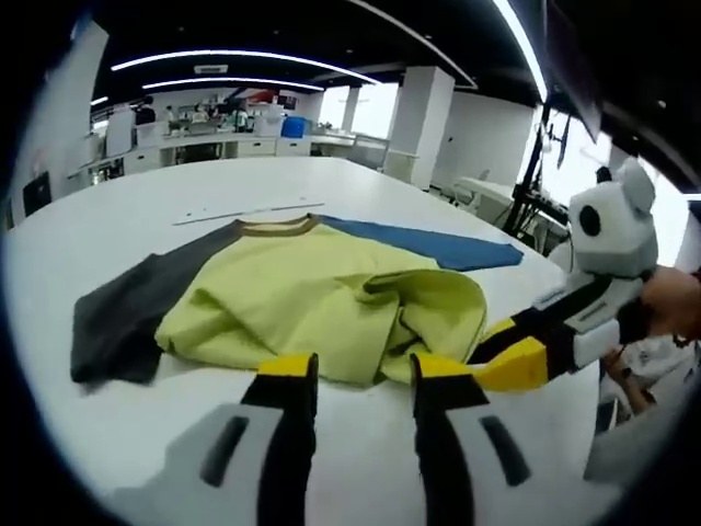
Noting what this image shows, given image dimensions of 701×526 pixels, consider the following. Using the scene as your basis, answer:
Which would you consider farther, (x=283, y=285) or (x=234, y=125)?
(x=234, y=125)

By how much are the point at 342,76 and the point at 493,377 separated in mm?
7255

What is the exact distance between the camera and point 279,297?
7.93 inches

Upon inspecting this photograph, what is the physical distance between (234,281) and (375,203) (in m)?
0.39

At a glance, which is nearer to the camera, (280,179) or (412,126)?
(280,179)

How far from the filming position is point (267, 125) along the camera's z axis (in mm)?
1965

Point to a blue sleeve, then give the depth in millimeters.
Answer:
(427,241), 393 millimeters

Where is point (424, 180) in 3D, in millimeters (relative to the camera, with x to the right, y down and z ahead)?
(1317, -1591, 4477)

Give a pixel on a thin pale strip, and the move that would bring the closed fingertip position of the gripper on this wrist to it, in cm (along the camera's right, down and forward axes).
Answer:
(246, 210), offset (-19.8, -13.2, 24.3)

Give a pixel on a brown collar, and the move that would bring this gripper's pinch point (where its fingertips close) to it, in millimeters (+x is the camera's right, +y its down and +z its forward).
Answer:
[274, 225], offset (-129, -99, 207)

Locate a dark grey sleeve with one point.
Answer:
[115, 318]

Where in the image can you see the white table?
(99, 225)

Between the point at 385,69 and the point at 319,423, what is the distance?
6.20m

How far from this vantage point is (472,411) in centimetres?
6.2

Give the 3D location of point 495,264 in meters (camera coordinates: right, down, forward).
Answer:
(0.245, 0.014, 0.369)

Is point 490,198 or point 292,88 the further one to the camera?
point 292,88

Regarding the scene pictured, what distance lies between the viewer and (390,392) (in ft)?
0.48

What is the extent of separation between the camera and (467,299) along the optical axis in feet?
0.51

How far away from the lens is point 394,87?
455.8cm

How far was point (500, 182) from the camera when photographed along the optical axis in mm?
3897

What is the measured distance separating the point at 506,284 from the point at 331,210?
0.34 m

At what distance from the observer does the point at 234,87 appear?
442.1 centimetres
